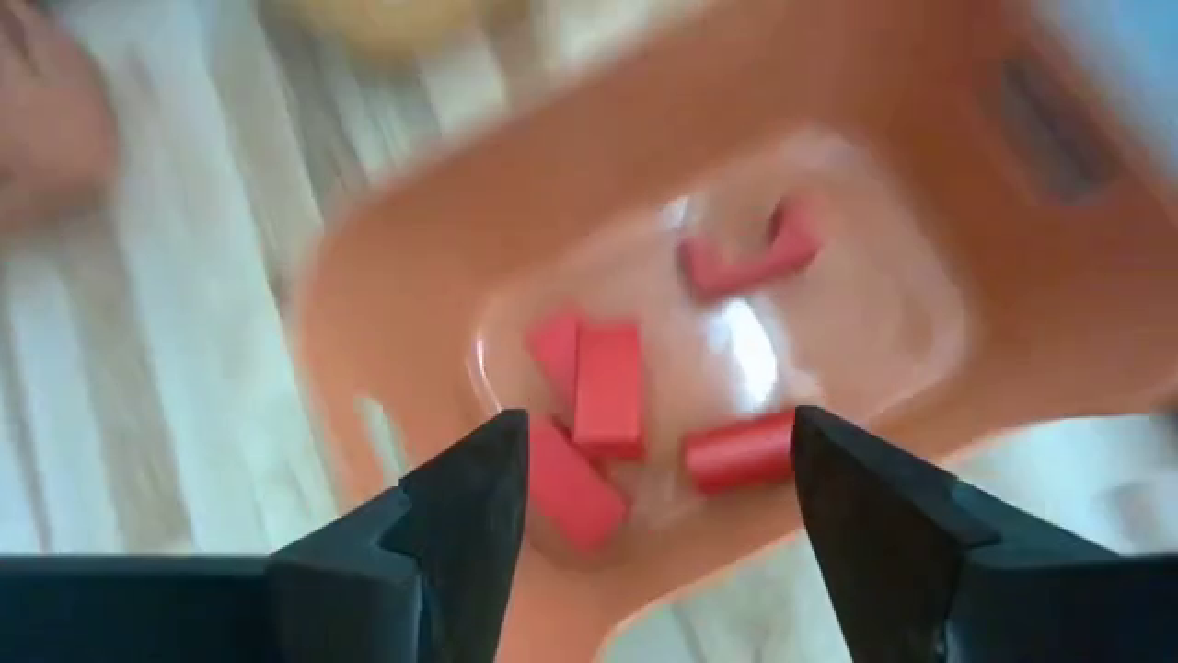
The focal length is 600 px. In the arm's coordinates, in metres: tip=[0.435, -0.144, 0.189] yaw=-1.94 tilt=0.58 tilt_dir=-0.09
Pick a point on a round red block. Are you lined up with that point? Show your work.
Round red block: at (733, 453)
Going straight down, the gripper lands at: (682, 447)
Gap right in the picture ≈ 0.021 m
Gap up in the picture ≈ -0.002 m
Picture right, in the arm's axes = (cos(yaw), sin(yaw)) = (cos(-1.94), sin(-1.94)) = (-0.361, -0.933)
Picture up, in the arm's axes = (-sin(yaw), cos(yaw)) = (0.933, -0.361)
Move = gap right × picture right + gap up × picture up = 0.021 × (-0.361, -0.933) + (-0.002) × (0.933, -0.361) = (-0.009, -0.019) m
Goal = tip + move = (0.435, -0.144) + (-0.009, -0.019) = (0.426, -0.163) m
Length of the move = √((-0.009)² + (-0.019)²) = 0.021 m
Lined up (within 0.02 m)? 0.021 ≥ 0.02, so no
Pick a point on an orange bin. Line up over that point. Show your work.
Orange bin: at (976, 319)
Going straight down, the gripper lands at: (682, 447)
Gap right in the picture ≈ 0.132 m
Gap up in the picture ≈ 0.057 m
Picture right, in the arm's axes = (cos(yaw), sin(yaw)) = (cos(-1.94), sin(-1.94)) = (-0.361, -0.933)
Picture up, in the arm's axes = (-sin(yaw), cos(yaw)) = (0.933, -0.361)
Move = gap right × picture right + gap up × picture up = 0.132 × (-0.361, -0.933) + 0.057 × (0.933, -0.361) = (0.006, -0.144) m
Goal = tip + move = (0.435, -0.144) + (0.006, -0.144) = (0.441, -0.288) m
Length of the move = √(0.006² + (-0.144)²) = 0.144 m
Lined up already (within 0.02 m)? 0.144 ≥ 0.02, so no
